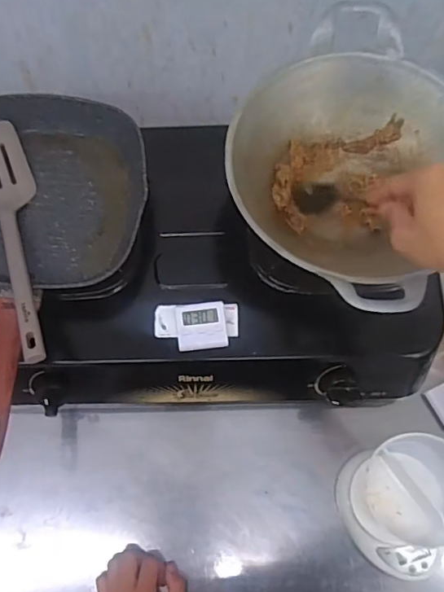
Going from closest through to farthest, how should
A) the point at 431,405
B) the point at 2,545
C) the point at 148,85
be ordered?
the point at 2,545 < the point at 431,405 < the point at 148,85

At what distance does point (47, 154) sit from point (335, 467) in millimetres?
541

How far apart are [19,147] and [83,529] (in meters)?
0.48

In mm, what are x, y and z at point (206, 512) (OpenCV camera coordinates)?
(-21, 281, 639)

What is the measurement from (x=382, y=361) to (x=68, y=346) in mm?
410

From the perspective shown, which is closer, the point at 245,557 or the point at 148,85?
the point at 245,557

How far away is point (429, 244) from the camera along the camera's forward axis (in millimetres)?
443

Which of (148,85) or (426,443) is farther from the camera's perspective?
(148,85)

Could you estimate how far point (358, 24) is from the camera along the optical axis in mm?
628

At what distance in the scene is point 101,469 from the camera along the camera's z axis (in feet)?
2.06

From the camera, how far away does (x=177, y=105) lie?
105.0 centimetres

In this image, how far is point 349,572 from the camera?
625 mm

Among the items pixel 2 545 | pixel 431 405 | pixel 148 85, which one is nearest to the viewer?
pixel 2 545

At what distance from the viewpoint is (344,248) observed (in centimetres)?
61.5

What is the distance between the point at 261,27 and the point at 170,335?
576mm

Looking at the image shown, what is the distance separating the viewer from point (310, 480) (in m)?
0.67

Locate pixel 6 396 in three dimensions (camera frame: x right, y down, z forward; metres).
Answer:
(-0.214, 0.100, 0.481)

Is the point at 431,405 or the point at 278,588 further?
the point at 431,405

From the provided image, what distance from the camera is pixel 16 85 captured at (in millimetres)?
945

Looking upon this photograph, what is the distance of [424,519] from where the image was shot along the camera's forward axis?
0.61 meters

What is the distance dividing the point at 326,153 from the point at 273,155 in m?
0.07

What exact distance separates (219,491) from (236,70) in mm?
732

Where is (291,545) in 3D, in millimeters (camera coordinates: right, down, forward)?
(87, 318, 637)
